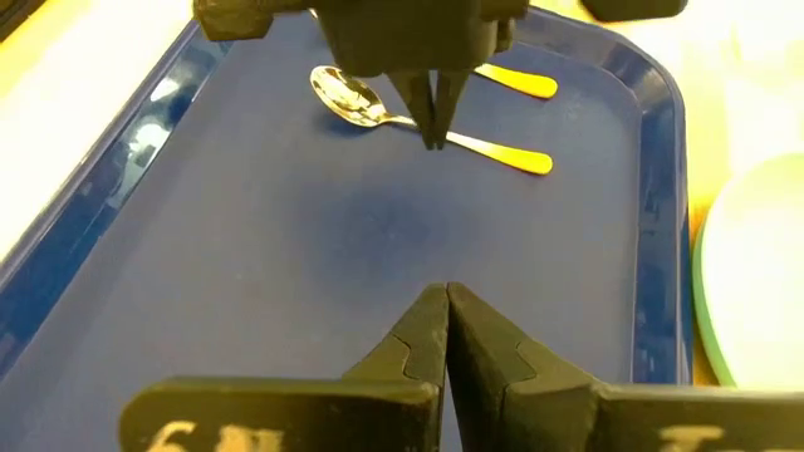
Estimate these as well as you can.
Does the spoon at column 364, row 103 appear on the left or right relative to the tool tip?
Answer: left
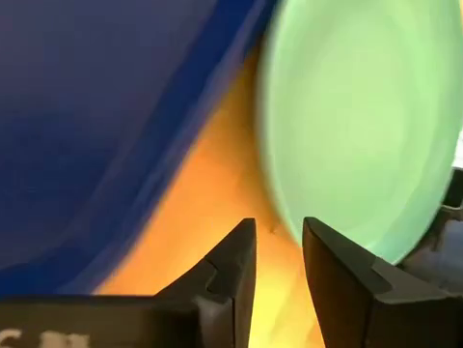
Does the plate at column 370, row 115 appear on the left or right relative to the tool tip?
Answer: right
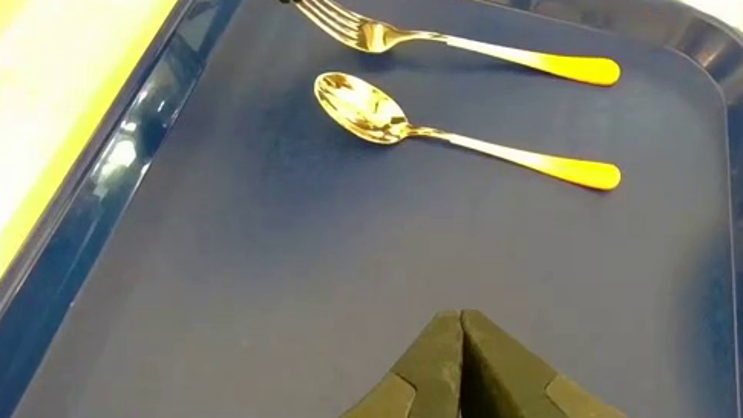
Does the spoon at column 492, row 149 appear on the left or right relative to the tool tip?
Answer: right
